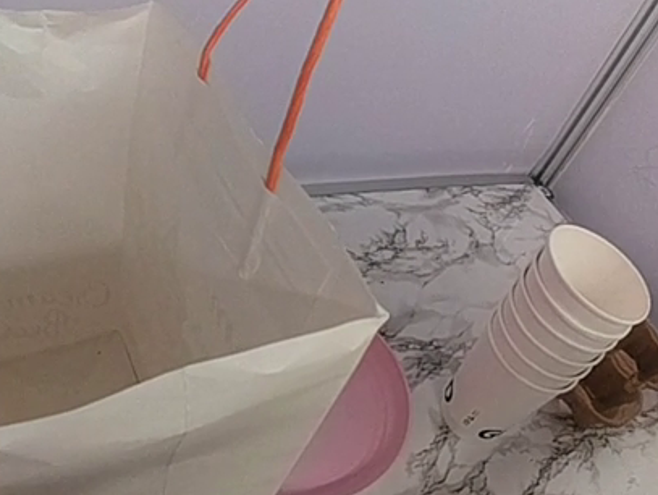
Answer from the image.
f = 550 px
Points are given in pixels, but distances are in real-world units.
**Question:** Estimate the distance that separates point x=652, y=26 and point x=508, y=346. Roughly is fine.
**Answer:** 0.62 meters.

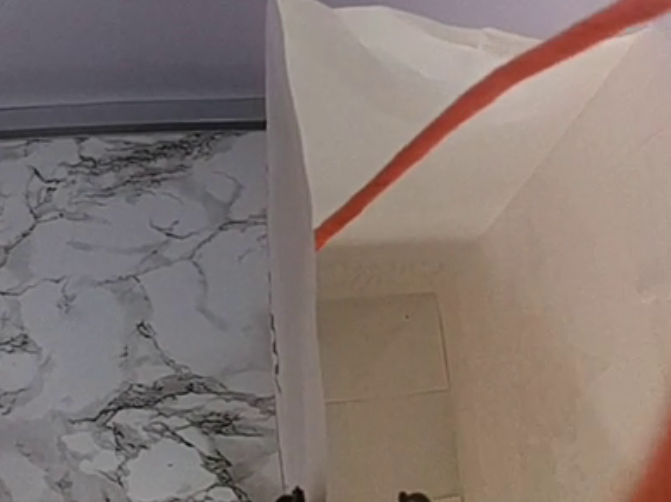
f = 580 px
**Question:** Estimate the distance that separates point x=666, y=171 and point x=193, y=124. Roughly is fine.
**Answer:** 0.36 meters.

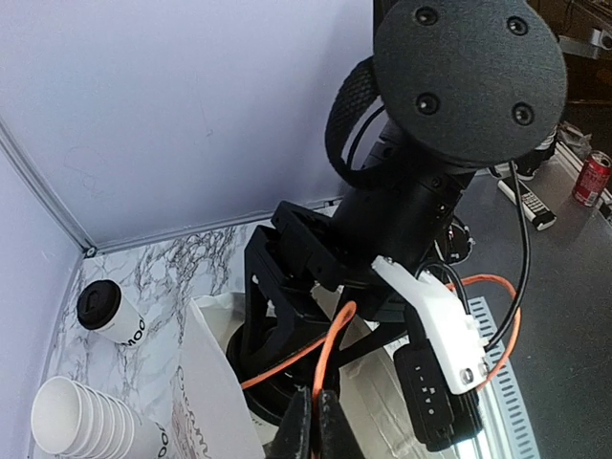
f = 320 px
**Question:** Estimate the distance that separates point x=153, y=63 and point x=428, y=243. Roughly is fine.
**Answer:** 0.53 meters.

